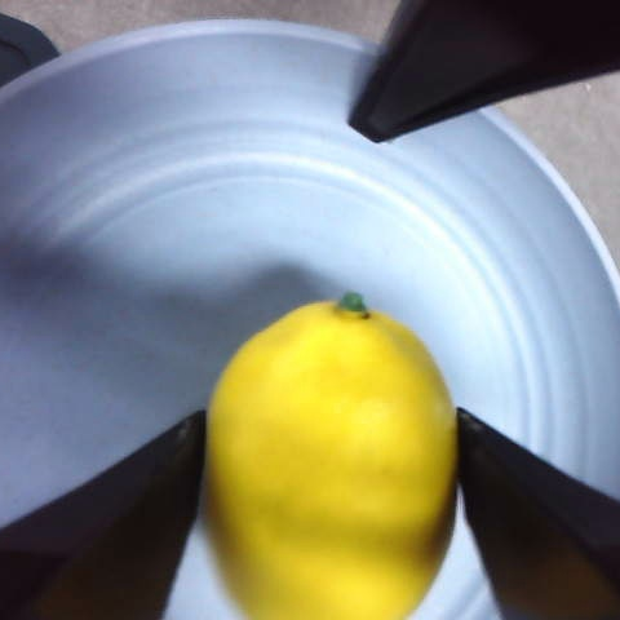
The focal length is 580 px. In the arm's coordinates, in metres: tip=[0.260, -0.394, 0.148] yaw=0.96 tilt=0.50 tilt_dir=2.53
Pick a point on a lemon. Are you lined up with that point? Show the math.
Lemon: pixel (333, 448)
Spot straight below the gripper: (329, 429)
Error right in the image ≈ 0.001 m
Error up in the image ≈ -0.002 m
Image right, in the arm's axes = (cos(yaw), sin(yaw)) = (cos(0.96), sin(0.96)) = (0.574, 0.819)
Image up, in the arm's axes = (-sin(yaw), cos(yaw)) = (-0.819, 0.574)
Move = error right * image right + error up * image up = 0.001 * (0.574, 0.819) + (-0.002) * (-0.819, 0.574) = (0.002, 0.000) m
Target = tip + move = (0.260, -0.394) + (0.002, 0.000) = (0.262, -0.394) m
Distance to move = sqrt(0.002^2 + 0.000^2) = 0.002 m
Lined up (within 0.02 m)? 0.002 < 0.02, so yes
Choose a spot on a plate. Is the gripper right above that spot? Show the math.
Plate: pixel (167, 187)
Spot straight below the gripper: (329, 429)
Error right in the image ≈ -0.050 m
Error up in the image ≈ 0.073 m
Image right, in the arm's axes = (cos(yaw), sin(yaw)) = (cos(0.96), sin(0.96)) = (0.574, 0.819)
Image up, in the arm's axes = (-sin(yaw), cos(yaw)) = (-0.819, 0.574)
Move = error right * image right + error up * image up = -0.050 * (0.574, 0.819) + 0.073 * (-0.819, 0.574) = (-0.088, 0.001) m
Target = tip + move = (0.260, -0.394) + (-0.088, 0.001) = (0.172, -0.393) m
Distance to move = sqrt((-0.088)^2 + 0.001^2) = 0.088 m
Lined up (within 0.02 m)? 0.088 >= 0.02, so no
